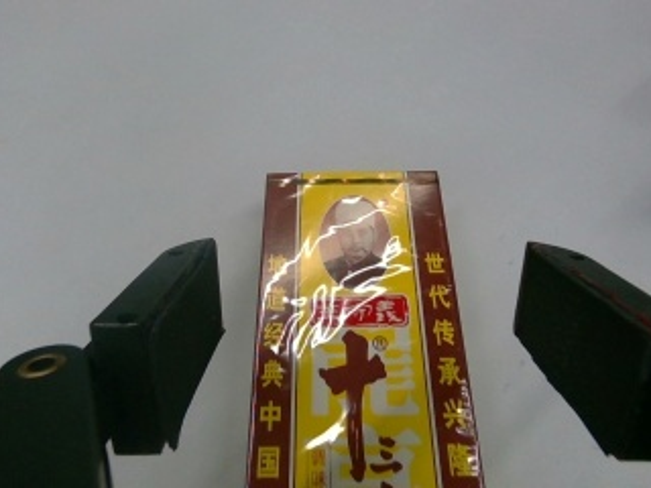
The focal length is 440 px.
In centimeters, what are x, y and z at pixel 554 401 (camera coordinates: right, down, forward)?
(7.2, 4.9, 13.7)

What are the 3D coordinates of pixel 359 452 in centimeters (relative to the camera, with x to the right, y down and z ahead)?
(0.8, 5.2, 11.0)

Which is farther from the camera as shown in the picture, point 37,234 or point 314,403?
point 37,234

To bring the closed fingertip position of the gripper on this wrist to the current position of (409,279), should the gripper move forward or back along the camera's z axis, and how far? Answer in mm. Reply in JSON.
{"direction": "forward", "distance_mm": 19}

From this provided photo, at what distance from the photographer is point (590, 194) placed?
0.568 feet

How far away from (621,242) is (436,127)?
0.084m

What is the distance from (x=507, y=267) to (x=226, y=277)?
101 mm

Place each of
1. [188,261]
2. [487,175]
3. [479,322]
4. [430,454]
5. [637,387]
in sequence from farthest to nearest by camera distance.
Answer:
1. [487,175]
2. [479,322]
3. [430,454]
4. [188,261]
5. [637,387]

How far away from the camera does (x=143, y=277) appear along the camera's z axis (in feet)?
0.264

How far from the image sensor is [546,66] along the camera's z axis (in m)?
0.207

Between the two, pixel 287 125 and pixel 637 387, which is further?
pixel 287 125

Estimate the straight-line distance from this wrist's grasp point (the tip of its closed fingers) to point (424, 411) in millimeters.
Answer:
40

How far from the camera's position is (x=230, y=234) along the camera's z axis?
0.167 meters

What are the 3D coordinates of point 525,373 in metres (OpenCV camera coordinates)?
(0.064, 0.042, 0.141)

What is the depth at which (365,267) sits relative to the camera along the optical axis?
13.3cm

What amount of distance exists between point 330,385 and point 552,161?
13.3cm

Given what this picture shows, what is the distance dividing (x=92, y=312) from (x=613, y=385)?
152mm

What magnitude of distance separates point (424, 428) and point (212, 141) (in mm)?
139

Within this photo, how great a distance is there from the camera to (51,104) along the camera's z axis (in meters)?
0.200

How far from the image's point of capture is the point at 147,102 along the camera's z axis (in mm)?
199

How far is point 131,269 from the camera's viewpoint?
161 mm

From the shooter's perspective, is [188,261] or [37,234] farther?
[37,234]

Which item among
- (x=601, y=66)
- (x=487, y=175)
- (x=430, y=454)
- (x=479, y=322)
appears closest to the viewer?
(x=430, y=454)

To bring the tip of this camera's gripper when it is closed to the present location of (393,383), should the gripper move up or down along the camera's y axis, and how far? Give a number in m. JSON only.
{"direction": "down", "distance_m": 0.031}

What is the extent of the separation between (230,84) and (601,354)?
18.4cm

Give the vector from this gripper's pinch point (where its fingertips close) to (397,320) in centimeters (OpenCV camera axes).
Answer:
(1.0, 1.5, 1.3)

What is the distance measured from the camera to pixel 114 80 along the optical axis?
0.207 m
